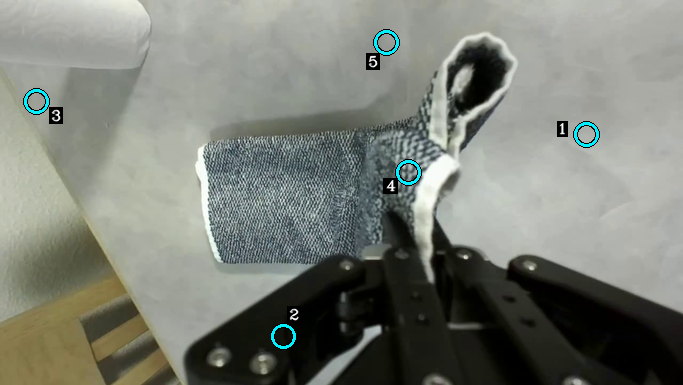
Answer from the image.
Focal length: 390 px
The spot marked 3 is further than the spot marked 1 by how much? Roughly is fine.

99 mm

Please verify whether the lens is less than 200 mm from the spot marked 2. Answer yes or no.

Yes

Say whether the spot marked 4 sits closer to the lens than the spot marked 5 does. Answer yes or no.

Yes

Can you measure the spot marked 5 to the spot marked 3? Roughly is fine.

408 mm

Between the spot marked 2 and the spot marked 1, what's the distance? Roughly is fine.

366 mm

